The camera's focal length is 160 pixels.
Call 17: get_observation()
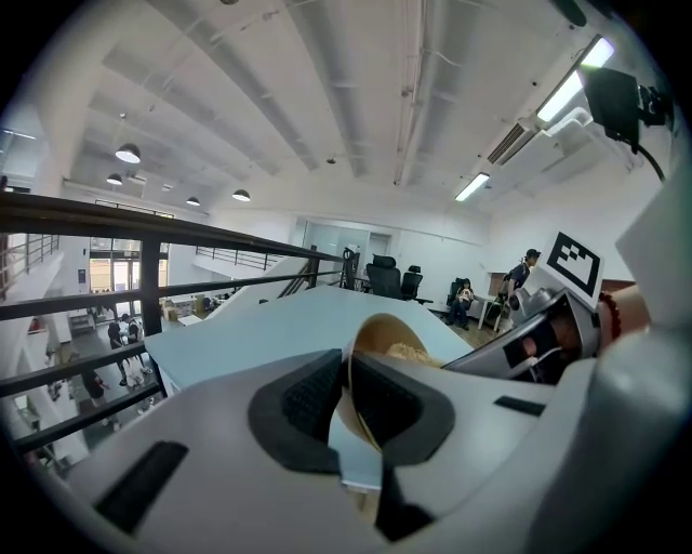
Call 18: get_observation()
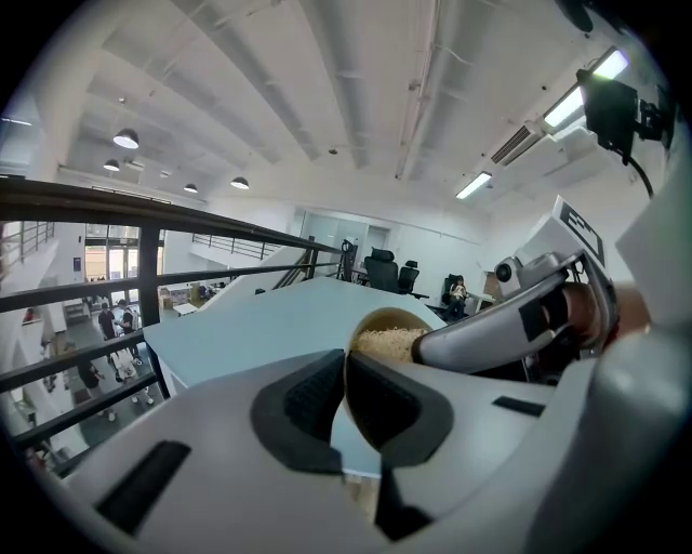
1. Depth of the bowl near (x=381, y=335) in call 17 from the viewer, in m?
0.15 m
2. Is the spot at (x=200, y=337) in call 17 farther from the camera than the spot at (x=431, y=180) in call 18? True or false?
false
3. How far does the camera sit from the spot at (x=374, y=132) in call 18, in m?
3.04 m
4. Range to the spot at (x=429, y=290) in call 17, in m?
4.85 m
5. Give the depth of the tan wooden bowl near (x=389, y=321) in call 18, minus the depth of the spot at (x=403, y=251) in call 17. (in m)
-4.79 m
